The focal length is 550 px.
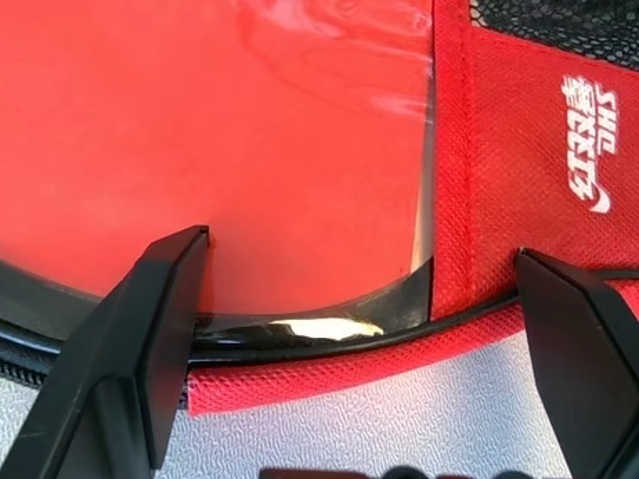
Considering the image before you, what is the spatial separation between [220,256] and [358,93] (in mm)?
55

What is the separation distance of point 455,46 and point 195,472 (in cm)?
12.7

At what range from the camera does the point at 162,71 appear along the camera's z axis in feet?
0.443

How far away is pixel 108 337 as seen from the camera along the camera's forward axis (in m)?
0.081

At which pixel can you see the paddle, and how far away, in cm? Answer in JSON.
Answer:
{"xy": [151, 89], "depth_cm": 13.3}

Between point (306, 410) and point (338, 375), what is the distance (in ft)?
0.063

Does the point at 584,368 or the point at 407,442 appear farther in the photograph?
the point at 407,442

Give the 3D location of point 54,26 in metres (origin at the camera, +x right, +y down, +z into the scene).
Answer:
(-0.066, -0.053, 0.134)

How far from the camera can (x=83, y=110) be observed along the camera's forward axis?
0.422ft

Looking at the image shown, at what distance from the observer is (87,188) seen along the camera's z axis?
12.3 cm

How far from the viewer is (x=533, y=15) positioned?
0.535 feet

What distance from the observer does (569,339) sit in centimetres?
9.9

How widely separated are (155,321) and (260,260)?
3.9 centimetres

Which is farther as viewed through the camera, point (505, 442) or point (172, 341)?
point (505, 442)

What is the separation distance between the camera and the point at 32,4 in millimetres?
135

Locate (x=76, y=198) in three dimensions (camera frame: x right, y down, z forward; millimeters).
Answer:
(-54, -9, 121)

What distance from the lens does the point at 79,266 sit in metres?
0.117
